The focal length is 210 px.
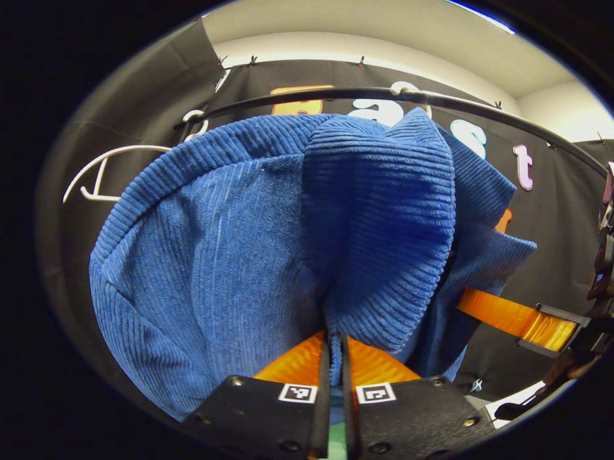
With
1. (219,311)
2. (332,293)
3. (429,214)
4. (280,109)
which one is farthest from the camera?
(280,109)

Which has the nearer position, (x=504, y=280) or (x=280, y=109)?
(x=504, y=280)

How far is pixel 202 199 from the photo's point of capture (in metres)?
0.08

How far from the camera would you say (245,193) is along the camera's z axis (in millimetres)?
92

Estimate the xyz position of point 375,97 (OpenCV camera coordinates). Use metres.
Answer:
(0.061, -0.154, 0.158)

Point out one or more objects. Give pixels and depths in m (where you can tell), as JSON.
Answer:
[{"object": "dark clothes rail", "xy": [329, 96], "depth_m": 0.178}, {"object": "empty white hanger", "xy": [104, 175]}, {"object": "blue corduroy shirt", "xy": [263, 255], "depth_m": 0.101}]

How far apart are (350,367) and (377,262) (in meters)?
0.07

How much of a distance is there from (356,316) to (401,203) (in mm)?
75

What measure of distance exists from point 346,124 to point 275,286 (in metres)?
0.11

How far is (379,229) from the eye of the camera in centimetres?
9.0

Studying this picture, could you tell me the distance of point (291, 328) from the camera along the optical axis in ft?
0.37

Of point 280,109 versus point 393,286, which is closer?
point 393,286

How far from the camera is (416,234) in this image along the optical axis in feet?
0.26

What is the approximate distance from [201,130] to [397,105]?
0.70 meters

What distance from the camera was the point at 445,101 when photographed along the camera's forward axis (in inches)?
4.96

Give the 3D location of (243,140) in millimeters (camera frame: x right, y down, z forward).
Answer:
(-34, -52, 92)

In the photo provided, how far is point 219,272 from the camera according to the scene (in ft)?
0.30

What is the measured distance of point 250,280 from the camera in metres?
0.10
